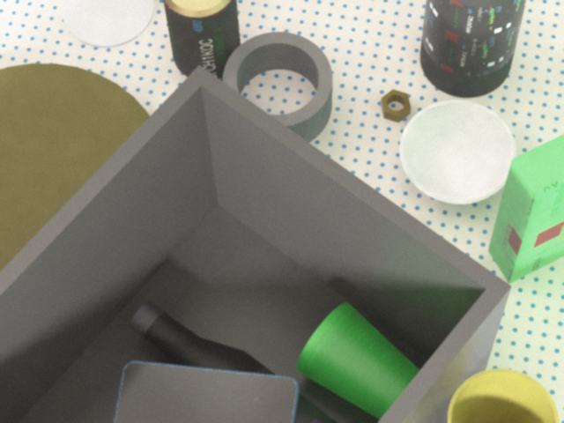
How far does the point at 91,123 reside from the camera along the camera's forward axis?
54.01 inches

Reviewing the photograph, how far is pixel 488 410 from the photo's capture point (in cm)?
121.7

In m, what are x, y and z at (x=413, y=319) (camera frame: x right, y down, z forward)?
(0.110, 0.090, 1.216)

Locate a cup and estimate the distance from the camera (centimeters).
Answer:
(356,361), 120.1 centimeters

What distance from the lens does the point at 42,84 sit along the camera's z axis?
4.543ft

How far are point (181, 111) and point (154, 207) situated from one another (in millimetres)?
108

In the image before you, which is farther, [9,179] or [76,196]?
[9,179]

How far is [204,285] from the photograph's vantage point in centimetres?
130.4

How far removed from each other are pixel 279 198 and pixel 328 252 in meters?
0.064

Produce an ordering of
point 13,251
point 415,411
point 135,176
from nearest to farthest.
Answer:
point 415,411 → point 135,176 → point 13,251

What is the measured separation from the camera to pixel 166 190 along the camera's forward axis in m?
1.214

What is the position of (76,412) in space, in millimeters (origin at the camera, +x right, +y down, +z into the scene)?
(-177, 173, 1257)

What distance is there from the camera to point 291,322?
128.7 centimetres

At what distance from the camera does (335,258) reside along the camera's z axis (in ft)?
4.048

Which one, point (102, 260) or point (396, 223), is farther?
point (102, 260)

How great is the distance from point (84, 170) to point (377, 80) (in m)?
0.290

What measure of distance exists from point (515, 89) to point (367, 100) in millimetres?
141

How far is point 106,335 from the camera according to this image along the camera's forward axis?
50.63 inches

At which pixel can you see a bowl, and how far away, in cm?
[457,152], 135.4 cm
